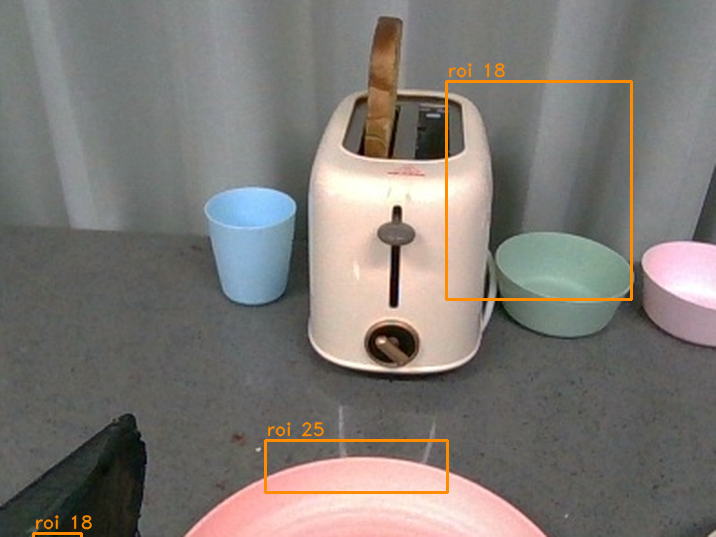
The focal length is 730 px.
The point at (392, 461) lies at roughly 44.4 centimeters from the camera.
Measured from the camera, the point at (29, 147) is 75.0 centimeters away.
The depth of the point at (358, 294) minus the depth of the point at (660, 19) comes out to -11.4 centimeters.
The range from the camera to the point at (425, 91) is 65.8 centimeters.
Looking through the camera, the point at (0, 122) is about 74.0 centimeters away.
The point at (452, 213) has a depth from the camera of 47.6 centimeters.
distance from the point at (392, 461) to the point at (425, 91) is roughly 35.3 centimeters
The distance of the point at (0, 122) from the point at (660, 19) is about 63.7 centimeters.
